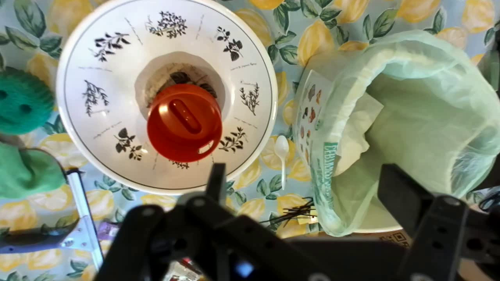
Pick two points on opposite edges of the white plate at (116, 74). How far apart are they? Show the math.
Actual size: about 32.6 cm
Edges: (56, 97), (277, 97)
Size in the image = 277 - 56 = 221 px
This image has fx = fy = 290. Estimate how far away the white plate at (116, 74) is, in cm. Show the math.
Depth = focal length * actual size / size in the image = 290 * 32.6 / 221 = 42.8 cm
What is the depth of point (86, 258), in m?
0.624
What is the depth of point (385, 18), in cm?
52.0
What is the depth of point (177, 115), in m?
0.501
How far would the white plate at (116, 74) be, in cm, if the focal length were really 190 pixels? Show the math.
Depth = focal length * actual size / size in the image = 190 * 32.6 / 221 = 28.0 cm
